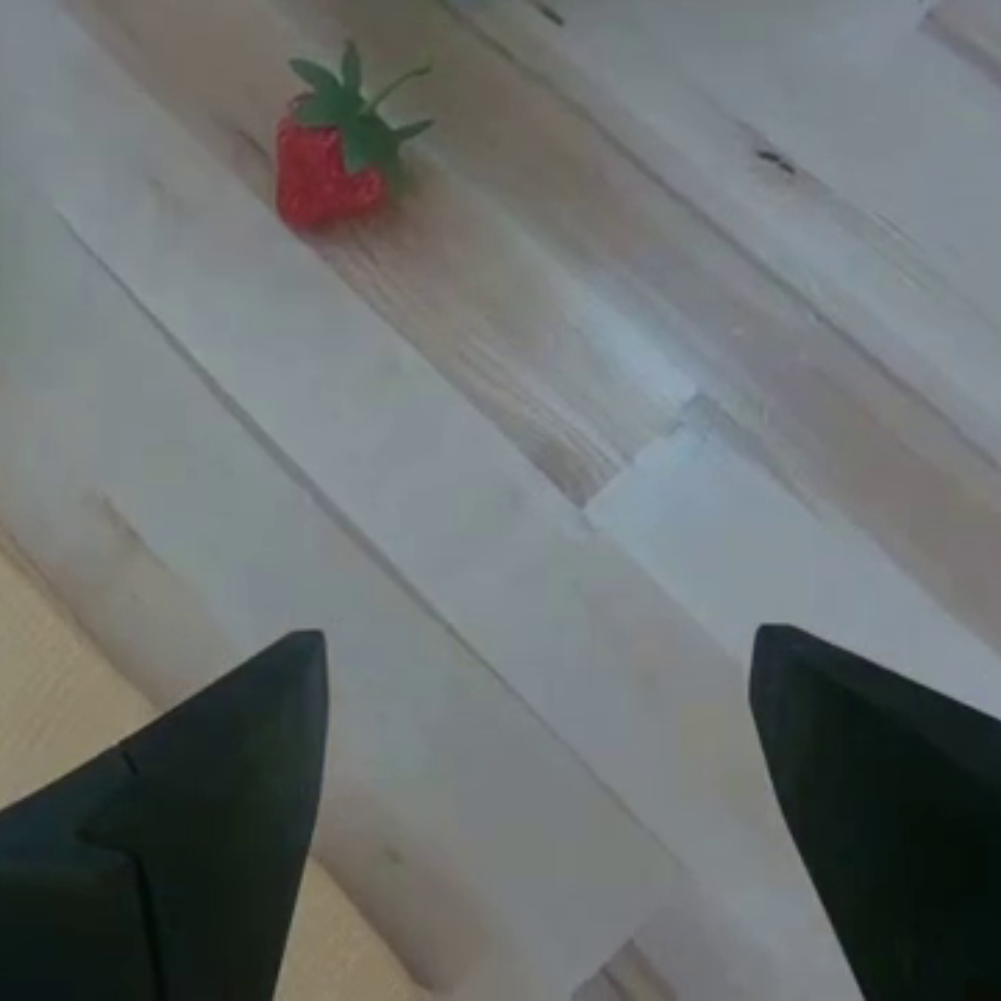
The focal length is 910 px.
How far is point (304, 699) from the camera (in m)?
0.091
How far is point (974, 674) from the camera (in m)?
0.212
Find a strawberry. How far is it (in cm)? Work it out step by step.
Pixel: (337, 143)
Opposite edges: (279, 136), (418, 136)
Apparent size = 418 - 279 = 139 px
Actual size ≈ 3.7 cm
Distance = focal length * actual size / apparent size = 910 * 3.7 / 139 = 24.2 cm
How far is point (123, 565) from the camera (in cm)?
24.2
